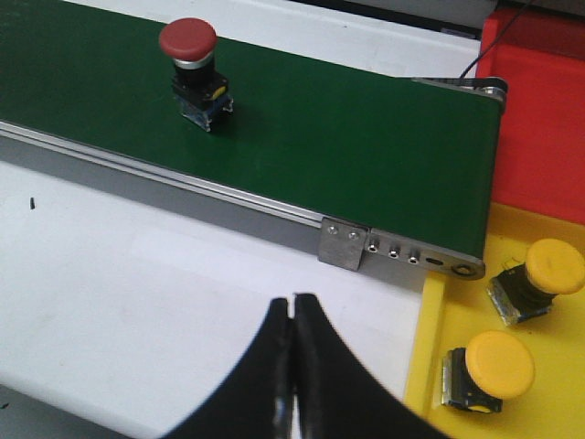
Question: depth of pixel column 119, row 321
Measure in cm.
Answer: 34.9 cm or so.

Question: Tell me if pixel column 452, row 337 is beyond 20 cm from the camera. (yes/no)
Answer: Yes

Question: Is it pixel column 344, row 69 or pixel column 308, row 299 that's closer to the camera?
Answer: Pretty sure it's pixel column 308, row 299.

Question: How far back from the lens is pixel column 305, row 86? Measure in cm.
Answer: Depth: 37.9 cm.

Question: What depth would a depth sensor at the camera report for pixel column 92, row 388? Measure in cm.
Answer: 32.4 cm, roughly.

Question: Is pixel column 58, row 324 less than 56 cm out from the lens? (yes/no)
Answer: Yes

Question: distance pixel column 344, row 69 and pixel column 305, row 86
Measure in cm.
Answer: About 3.9 cm apart.

